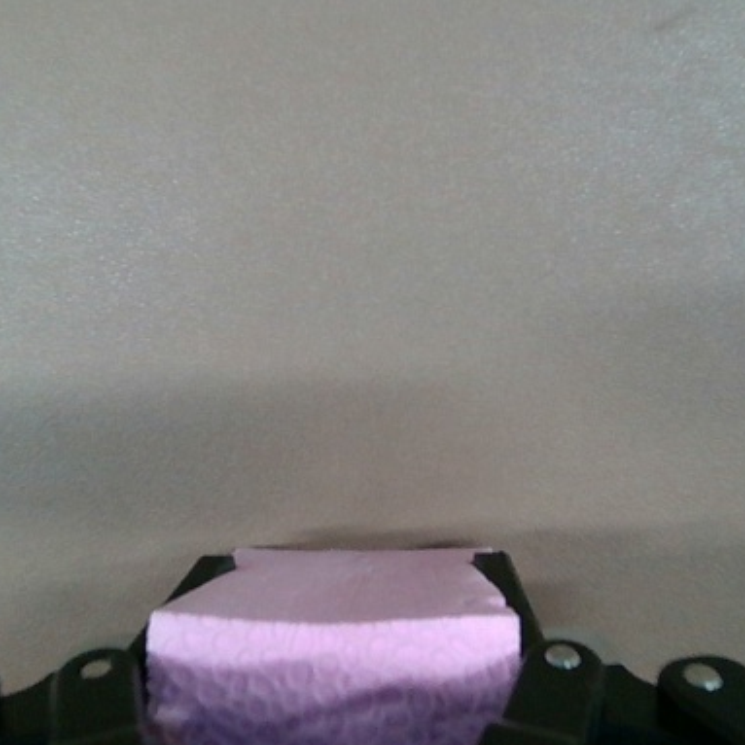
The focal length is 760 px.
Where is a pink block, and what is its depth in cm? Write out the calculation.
Position in the image: (314, 662)
Opposite edges: (148, 661), (518, 661)
Size in pixels = 518 - 148 = 370 px
True size: about 5.8 cm
Distance = focal length * true size / size in pixels = 760 * 5.8 / 370 = 11.9 cm
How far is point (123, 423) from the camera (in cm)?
17.9
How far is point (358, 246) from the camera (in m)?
0.172
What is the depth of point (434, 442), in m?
0.172
